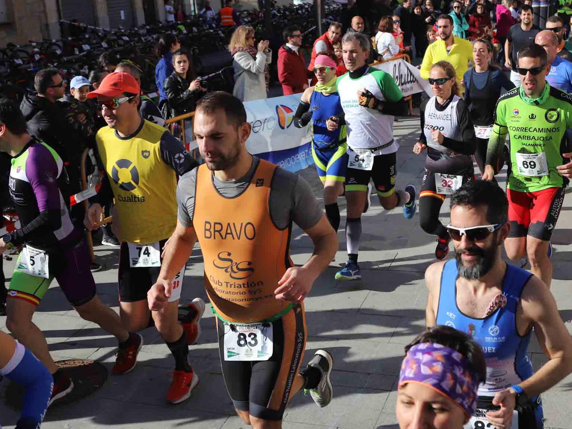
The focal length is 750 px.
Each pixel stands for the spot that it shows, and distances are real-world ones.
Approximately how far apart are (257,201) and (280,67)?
7.85 metres

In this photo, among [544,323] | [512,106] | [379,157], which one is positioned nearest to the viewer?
[544,323]

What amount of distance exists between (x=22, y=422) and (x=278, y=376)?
43.8 inches

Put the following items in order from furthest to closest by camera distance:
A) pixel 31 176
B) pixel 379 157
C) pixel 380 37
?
pixel 380 37, pixel 379 157, pixel 31 176

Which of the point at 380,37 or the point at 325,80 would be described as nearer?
the point at 325,80

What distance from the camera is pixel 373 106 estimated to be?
657 cm

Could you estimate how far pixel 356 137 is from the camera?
22.2 feet

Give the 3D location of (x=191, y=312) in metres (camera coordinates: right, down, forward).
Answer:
(-0.61, 0.64, 4.95)

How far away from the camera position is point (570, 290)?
6155mm

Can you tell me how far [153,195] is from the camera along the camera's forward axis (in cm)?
488

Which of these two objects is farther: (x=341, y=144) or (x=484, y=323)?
(x=341, y=144)

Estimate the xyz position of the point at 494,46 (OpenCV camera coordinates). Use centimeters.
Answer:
(355, -286, 1252)

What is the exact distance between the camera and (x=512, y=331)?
2791 millimetres

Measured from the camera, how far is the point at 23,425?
2744 mm

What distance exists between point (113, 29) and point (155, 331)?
20.8 m

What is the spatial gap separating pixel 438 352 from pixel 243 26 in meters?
8.88

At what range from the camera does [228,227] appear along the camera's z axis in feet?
11.0

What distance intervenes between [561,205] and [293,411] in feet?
8.28

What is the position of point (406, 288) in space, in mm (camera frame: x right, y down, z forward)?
(1056, 645, 6497)

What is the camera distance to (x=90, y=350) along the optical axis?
5911 millimetres

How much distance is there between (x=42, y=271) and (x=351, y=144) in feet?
10.1

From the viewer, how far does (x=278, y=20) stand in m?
28.2

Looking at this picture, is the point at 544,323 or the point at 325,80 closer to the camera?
the point at 544,323
